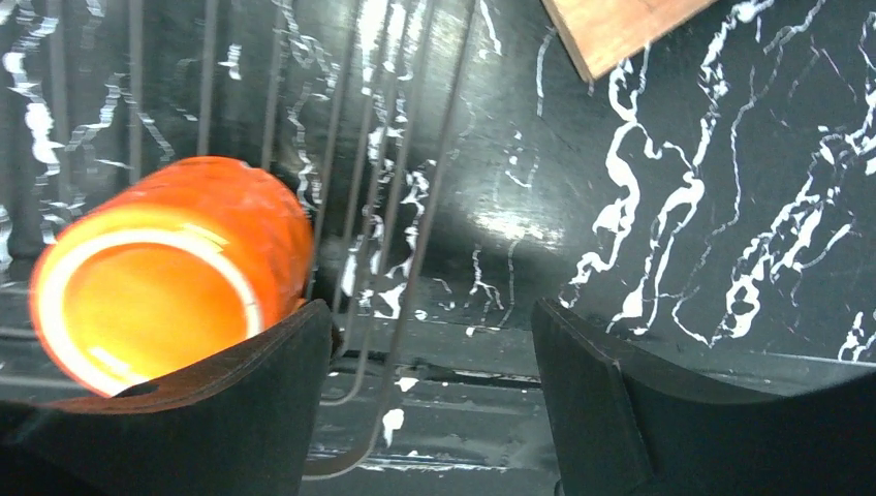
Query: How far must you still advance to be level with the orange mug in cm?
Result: Looks like 1.2 cm.
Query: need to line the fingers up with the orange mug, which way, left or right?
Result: I'd say left.
